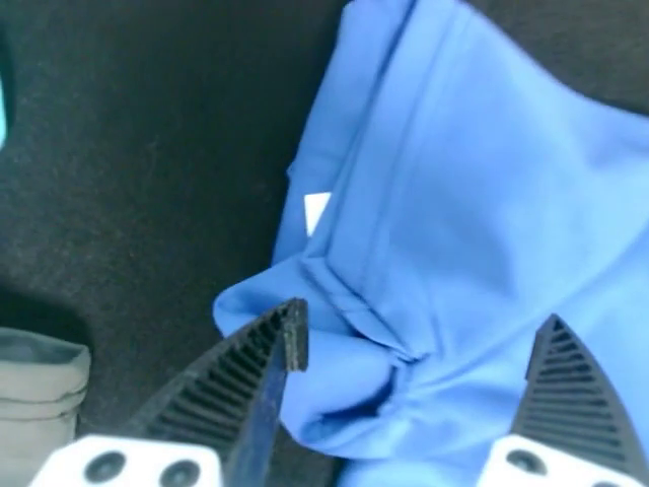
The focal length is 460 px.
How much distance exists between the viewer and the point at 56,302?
195mm

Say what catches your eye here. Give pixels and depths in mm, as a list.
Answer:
- bunched blue shirt (462, 174): 188 mm

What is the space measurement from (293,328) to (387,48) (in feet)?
0.416

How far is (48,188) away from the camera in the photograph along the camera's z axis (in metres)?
0.188

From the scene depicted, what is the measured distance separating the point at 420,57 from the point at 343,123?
4.0cm

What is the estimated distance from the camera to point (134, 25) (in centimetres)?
18.9

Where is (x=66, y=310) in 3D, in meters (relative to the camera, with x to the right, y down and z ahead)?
(-0.115, 0.029, 0.196)

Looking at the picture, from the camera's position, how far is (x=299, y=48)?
0.625ft

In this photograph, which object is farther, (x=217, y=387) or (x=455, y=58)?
(x=455, y=58)

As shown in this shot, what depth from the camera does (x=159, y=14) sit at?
189mm

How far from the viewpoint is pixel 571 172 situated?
18.4 centimetres

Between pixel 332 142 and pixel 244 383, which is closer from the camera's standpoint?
pixel 244 383

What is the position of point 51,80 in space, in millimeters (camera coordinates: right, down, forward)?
(-118, -68, 189)

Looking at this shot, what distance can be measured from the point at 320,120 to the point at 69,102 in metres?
0.103

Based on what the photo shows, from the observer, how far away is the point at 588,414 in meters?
0.087

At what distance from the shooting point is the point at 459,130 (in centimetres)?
18.7
